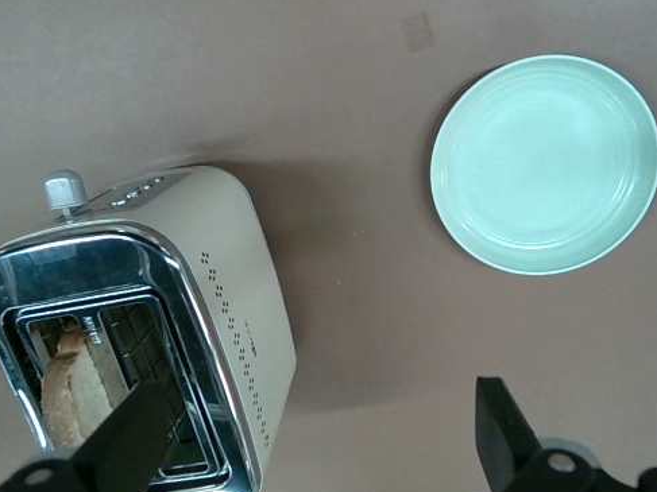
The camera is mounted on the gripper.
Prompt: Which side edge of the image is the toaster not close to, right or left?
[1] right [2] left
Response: 1

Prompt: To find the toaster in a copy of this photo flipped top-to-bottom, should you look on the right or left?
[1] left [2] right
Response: 1

